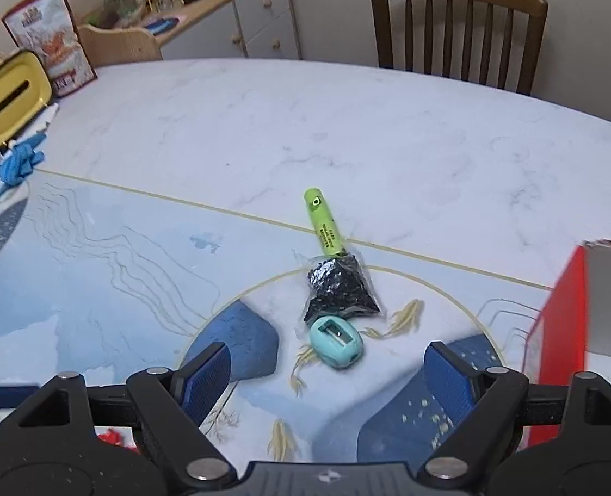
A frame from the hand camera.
**Question:** how far away is the point at (297, 73) from the camera in this shot
Answer in a sentence.
**Answer:** It's roughly 554 mm from the lens.

**Question:** how far away is the point at (492, 189) from the camera in this shot
Answer in a sentence.
**Answer:** It's roughly 358 mm from the lens.

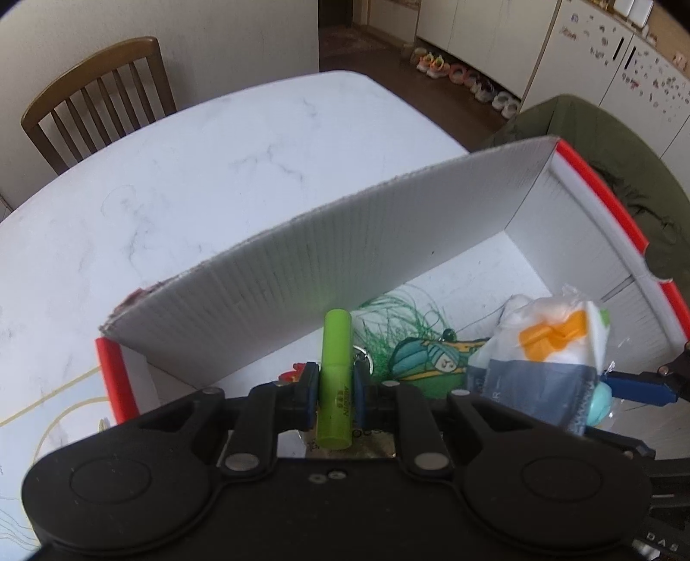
**Question:** how far away is the point at (449, 34) from the camera in this shot
Answer in a sentence.
**Answer:** It's roughly 1523 mm from the lens.

**Question:** how far away is the point at (318, 237) from the camera in this shot
Answer in a sentence.
**Answer:** It's roughly 134 mm from the lens.

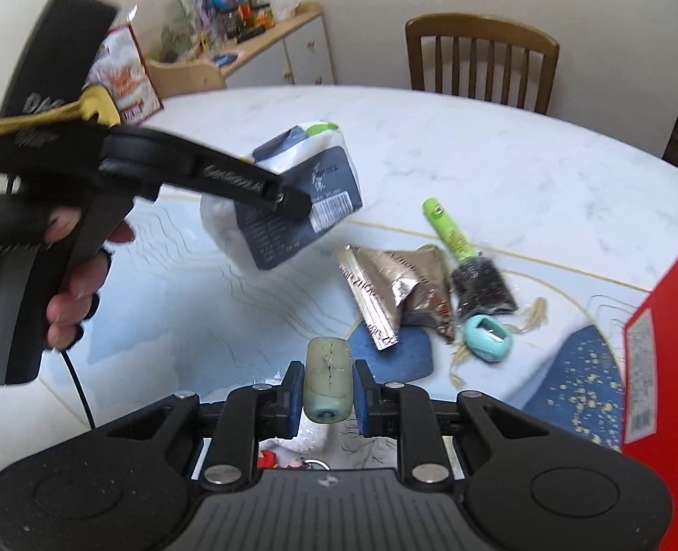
**Question:** how far away is the point at (229, 2) from the camera in this shot
Answer in a sentence.
**Answer:** It's roughly 839 mm from the lens.

**Question:** how far away is the point at (268, 248) from the camera in this shot
Answer in a sentence.
**Answer:** It's roughly 229 mm from the lens.

